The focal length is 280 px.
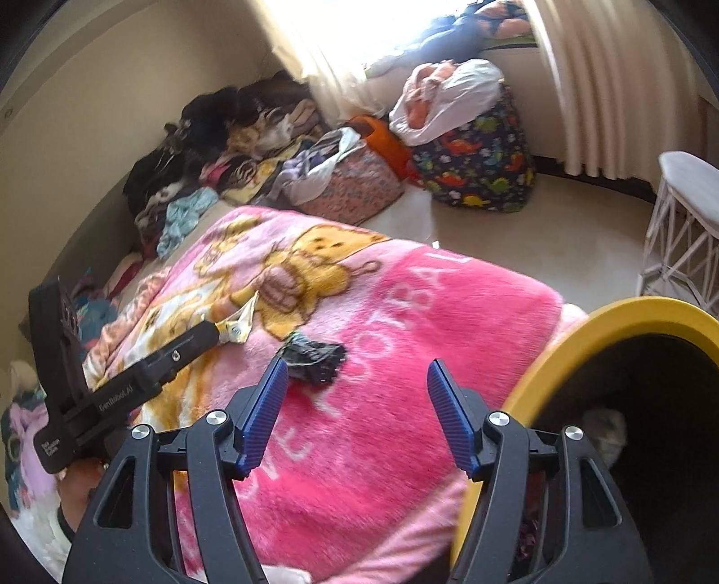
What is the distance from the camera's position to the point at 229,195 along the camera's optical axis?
1.41 m

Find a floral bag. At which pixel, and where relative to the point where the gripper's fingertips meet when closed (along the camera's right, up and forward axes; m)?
(355,188), offset (-0.012, 0.551, 1.141)

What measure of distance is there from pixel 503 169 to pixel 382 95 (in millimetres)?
963

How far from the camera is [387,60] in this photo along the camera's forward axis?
1102mm

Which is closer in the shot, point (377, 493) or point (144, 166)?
point (377, 493)

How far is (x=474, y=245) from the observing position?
0.96 meters

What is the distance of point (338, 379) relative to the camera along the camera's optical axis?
22.9 cm

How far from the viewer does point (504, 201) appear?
3.098ft

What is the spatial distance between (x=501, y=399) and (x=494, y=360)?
3.1 cm

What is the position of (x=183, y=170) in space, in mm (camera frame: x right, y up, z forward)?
(-1062, 752, 1305)

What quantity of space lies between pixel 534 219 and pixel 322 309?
99.5cm

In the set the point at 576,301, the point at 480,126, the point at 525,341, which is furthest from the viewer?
the point at 480,126

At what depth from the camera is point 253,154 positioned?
1.44 meters

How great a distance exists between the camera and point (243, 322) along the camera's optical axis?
1.007 ft

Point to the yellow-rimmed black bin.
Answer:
[629,324]

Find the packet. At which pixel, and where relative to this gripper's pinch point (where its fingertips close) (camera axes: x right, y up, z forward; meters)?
[237, 325], offset (-0.141, 0.001, 0.171)

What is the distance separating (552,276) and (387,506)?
0.86 meters

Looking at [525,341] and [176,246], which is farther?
[176,246]

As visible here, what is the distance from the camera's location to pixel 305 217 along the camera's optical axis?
0.50m

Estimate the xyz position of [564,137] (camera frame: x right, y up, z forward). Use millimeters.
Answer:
(860, 654, 760)
